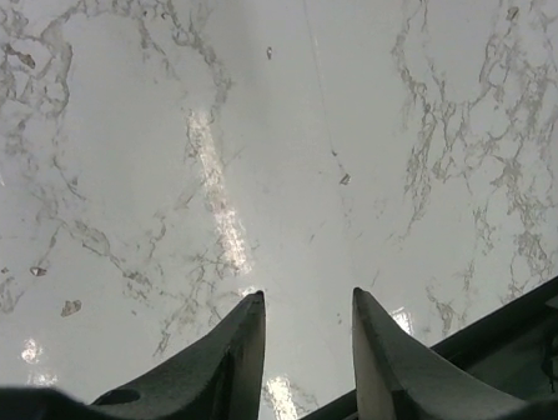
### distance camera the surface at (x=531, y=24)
Close to 34.7 cm.

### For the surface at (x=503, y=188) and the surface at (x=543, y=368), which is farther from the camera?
Probably the surface at (x=543, y=368).

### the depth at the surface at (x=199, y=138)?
Maybe 26.7 cm.

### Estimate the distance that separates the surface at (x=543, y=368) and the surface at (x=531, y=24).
Roughly 30.5 cm.

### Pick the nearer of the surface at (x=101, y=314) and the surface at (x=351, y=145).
The surface at (x=101, y=314) is the nearer one.

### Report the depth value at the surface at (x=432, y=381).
Approximately 7.7 cm.

